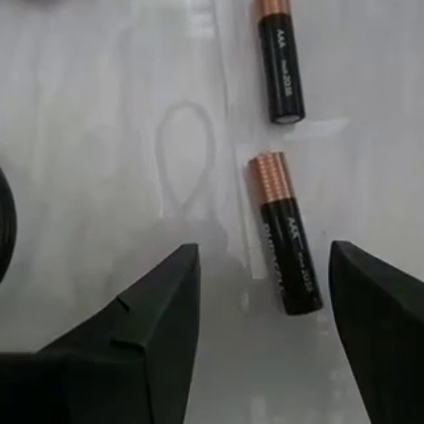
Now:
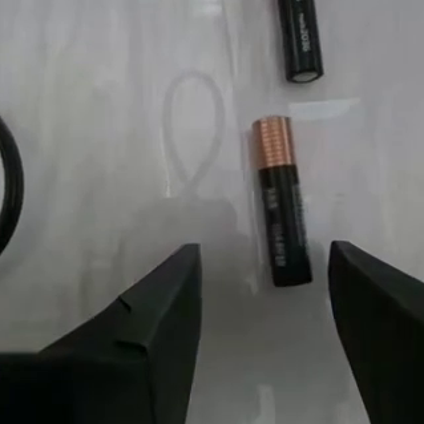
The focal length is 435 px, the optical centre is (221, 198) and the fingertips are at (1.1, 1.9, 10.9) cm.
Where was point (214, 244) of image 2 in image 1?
[210, 266]
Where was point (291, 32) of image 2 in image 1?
[275, 78]
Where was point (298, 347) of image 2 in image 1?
[296, 367]
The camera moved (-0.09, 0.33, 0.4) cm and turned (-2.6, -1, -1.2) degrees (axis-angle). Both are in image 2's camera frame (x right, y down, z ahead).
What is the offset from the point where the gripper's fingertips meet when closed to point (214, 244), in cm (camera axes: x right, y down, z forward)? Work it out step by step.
Same point in image 1: (210, 266)
Lens distortion: small
Without the rotation = (210, 266) rotated by (2.6, 1, 1.2) degrees = (216, 246)
Shift in x = 216 - 214 = 2 px, too small to triangulate
Estimated depth ≈ 11.6 cm
Right of the camera = (x - centre x) × depth / focal length = (214 - 221) × 11.6 / 435 = -0.2 cm
Down from the camera = (y - centre y) × depth / focal length = (244 - 198) × 11.6 / 435 = 1.2 cm
From the fingertips = (right, down, depth) - fingertips = (-0.2, 1.2, 11.6) - (1.1, 1.9, 10.9) = (-1.3, -0.7, 0.7) cm
Between the fingers? maybe
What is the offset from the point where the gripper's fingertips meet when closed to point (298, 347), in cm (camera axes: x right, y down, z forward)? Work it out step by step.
Same point in image 1: (296, 367)
Lens distortion: small
Without the rotation = (296, 367) rotated by (2.6, 1, 1.2) degrees = (299, 347)
Shift in x = 299 - 298 = 1 px, too small to triangulate
Estimated depth ≈ 11.5 cm
Right of the camera = (x - centre x) × depth / focal length = (298 - 221) × 11.5 / 435 = 2.0 cm
Down from the camera = (y - centre y) × depth / focal length = (347 - 198) × 11.5 / 435 = 3.9 cm
From the fingertips = (right, down, depth) - fingertips = (2.0, 3.9, 11.5) - (1.1, 1.9, 10.9) = (0.9, 2.0, 0.6) cm
Between the fingers? no
